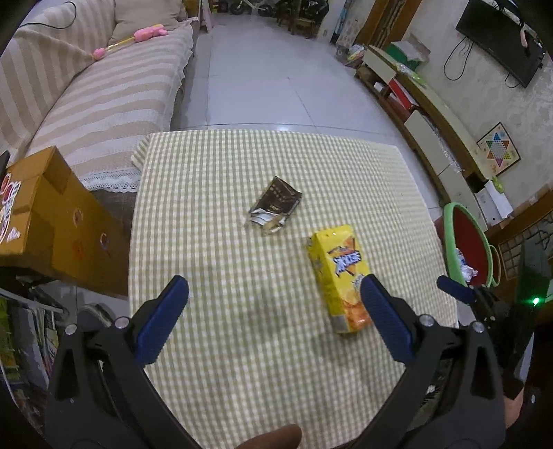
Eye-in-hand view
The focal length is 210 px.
The spot at pixel (345,272) has a depth from the camera of 23.7 cm.
Between the spot at pixel (401,245) and the spot at pixel (225,98), the one more in the foreground is the spot at pixel (401,245).
Out of the spot at pixel (354,182) and the spot at pixel (352,84), closest to the camera is the spot at pixel (354,182).
Depth-wise, of the spot at pixel (182,384) and the spot at pixel (166,223), the nearer is the spot at pixel (182,384).
The 3D distance between the spot at pixel (166,223) and the spot at pixel (352,84) comes to 199.9 cm.
